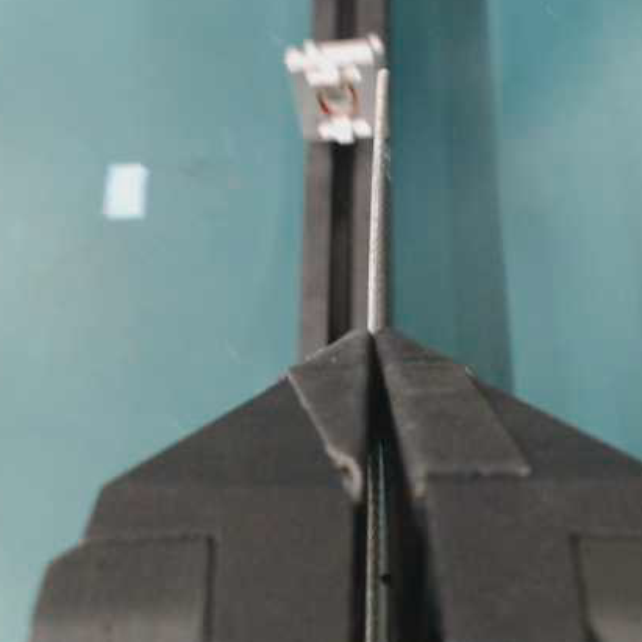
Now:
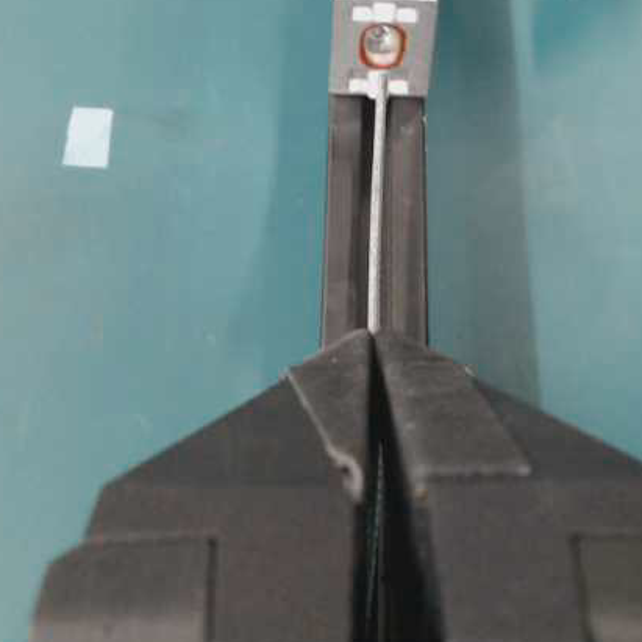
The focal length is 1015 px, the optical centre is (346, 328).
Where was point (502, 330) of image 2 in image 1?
[482, 324]
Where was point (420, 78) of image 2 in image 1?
[376, 120]
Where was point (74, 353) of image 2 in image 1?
[123, 377]
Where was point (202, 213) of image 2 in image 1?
[222, 248]
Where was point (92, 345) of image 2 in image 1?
[137, 369]
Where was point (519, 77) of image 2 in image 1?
[494, 95]
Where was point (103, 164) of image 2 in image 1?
[139, 215]
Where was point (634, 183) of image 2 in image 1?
[600, 180]
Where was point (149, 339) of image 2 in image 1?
[183, 360]
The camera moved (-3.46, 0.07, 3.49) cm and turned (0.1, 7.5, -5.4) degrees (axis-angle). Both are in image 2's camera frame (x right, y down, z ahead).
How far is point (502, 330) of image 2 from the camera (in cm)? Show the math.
Match in image 1: (482, 324)
Lens distortion: small
Corrected for the turn = (482, 324) rotated by (-0.1, -7.5, 5.4) degrees = (348, 332)
Shift in x = 348 - 502 = -154 px
Pixels from centre = 348 - 346 = 2 px
Depth = (focal length · move right - pixels from centre · move ahead) / shift = (1015 · (-3.46) - 2 · 3.49) / (-154) = (-3511.9 - 6.98) / (-154) = -3518.88 / (-154) = 22.8 cm
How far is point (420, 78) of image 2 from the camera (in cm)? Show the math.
Match in image 1: (376, 120)
Lens distortion: small
Corrected for the turn = (376, 120) rotated by (-0.1, -7.5, 5.4) degrees = (262, 119)
Shift in x = 262 - 420 = -158 px
Pixels from centre = 262 - 346 = -84 px
Depth = (focal length · move right - pixels from centre · move ahead) / shift = (1015 · (-3.46) - (-84) · 3.49) / (-158) = (-3511.9 - (-293.16)) / (-158) = -3218.74 / (-158) = 20.4 cm
